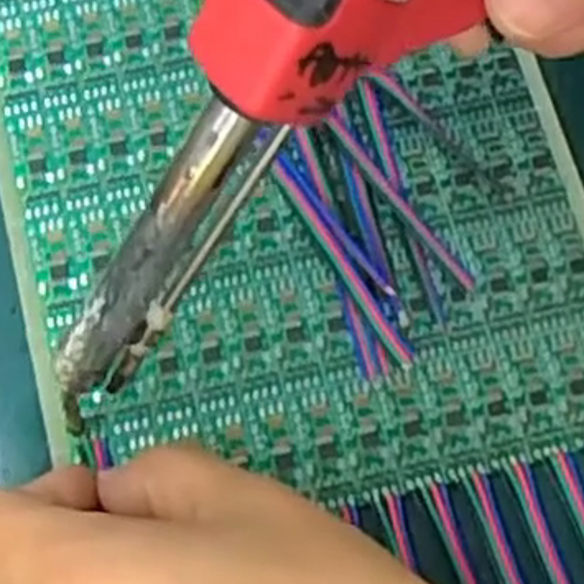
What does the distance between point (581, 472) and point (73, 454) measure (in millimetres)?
137

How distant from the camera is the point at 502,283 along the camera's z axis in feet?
1.03

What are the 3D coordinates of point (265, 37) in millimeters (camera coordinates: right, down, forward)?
(-5, -49, 205)

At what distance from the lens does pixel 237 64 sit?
0.21 meters

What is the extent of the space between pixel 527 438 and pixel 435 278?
0.05 m

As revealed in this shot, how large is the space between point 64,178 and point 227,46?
11.2 cm

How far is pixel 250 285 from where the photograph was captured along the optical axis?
0.31 m

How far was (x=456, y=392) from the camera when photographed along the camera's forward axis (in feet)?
1.00

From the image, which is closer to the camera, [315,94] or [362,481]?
[315,94]

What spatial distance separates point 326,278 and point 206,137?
91 millimetres

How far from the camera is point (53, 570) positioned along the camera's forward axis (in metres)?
0.22

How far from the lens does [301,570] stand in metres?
0.23

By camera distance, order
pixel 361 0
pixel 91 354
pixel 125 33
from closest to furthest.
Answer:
pixel 361 0 → pixel 91 354 → pixel 125 33

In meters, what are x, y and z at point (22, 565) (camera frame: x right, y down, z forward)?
(-0.056, 0.057, 0.227)

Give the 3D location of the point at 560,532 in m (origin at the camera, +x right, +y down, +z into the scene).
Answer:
(0.070, 0.063, 0.300)

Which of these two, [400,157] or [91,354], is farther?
[400,157]

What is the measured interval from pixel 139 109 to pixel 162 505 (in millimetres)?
119

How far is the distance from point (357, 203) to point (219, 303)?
0.162 ft

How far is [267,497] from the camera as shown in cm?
25.0

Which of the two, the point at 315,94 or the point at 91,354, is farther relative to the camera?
the point at 91,354

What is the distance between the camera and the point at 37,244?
303 mm

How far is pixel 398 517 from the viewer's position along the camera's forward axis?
11.61 inches

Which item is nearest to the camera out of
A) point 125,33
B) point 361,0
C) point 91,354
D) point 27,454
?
point 361,0
